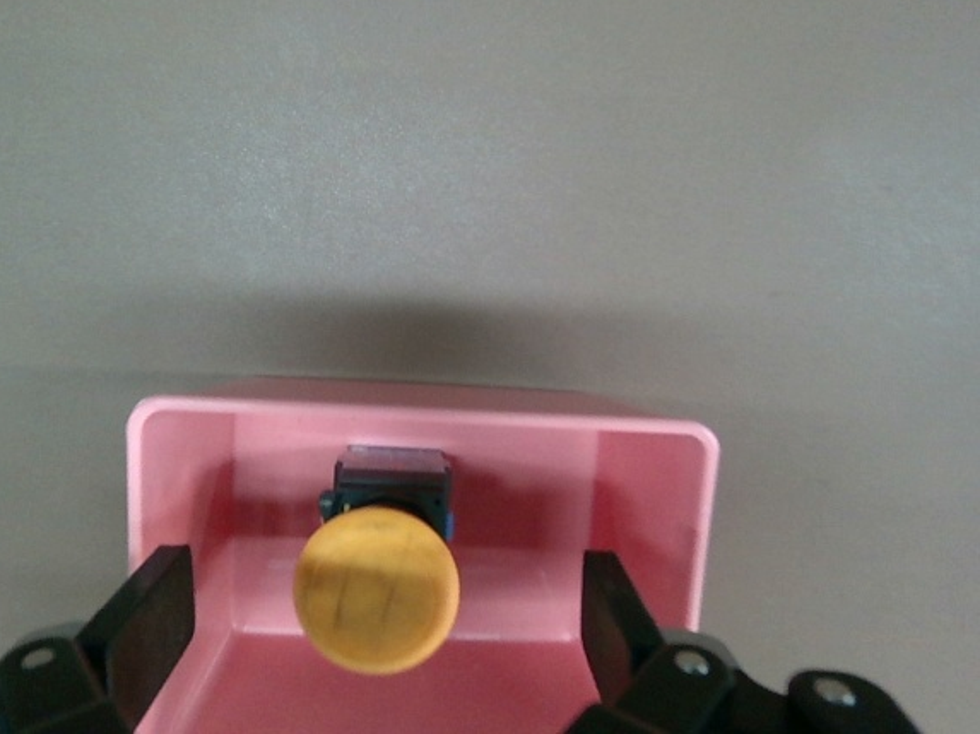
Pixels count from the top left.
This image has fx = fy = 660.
farther from camera (the pink bin at (563, 473) vs the yellow button at (377, 575))	The pink bin.
the yellow button at (377, 575) real width	3.7 cm.
